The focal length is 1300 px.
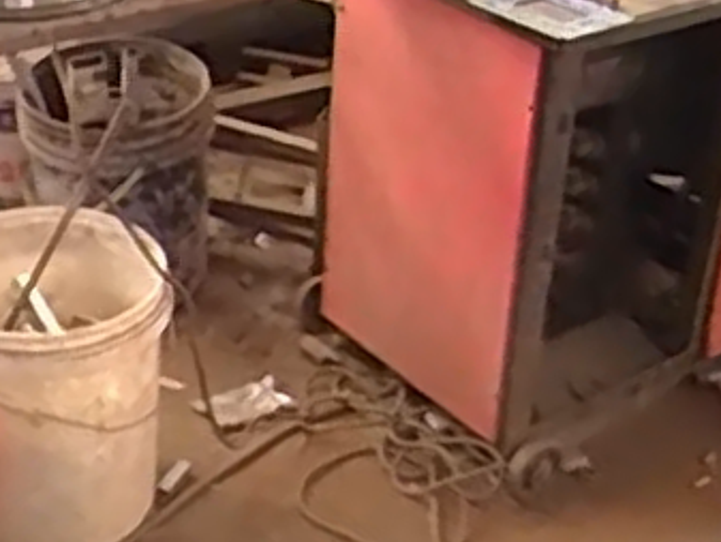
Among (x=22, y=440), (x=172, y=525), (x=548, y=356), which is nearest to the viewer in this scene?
(x=22, y=440)

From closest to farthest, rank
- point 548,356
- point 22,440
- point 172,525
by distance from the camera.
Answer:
point 22,440 < point 172,525 < point 548,356

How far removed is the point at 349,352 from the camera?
1.938 metres

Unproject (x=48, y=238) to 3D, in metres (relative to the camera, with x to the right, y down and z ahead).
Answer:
(-0.396, -0.041, 1.658)

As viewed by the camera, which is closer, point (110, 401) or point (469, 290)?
point (110, 401)

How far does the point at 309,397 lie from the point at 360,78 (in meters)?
0.479

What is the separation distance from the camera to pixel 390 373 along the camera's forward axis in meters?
1.880

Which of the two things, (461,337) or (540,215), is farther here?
(461,337)

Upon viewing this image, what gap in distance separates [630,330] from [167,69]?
817 mm

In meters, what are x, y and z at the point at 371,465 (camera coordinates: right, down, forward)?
(0.015, 0.267, 1.805)

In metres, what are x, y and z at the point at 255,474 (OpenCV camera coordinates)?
(-0.141, 0.272, 1.767)

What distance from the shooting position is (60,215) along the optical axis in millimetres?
1659

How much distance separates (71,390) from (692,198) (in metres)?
1.063

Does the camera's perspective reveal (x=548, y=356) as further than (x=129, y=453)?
Yes

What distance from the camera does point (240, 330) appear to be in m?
2.017

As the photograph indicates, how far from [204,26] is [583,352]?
1.209 metres

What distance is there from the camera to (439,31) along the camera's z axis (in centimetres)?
158.9

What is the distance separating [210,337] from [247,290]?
0.110 m

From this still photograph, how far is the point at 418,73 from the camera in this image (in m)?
1.668

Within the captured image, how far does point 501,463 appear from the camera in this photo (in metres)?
1.731

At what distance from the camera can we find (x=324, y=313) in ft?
6.513

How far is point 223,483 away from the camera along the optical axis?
69.23 inches

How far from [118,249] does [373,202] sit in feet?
1.272
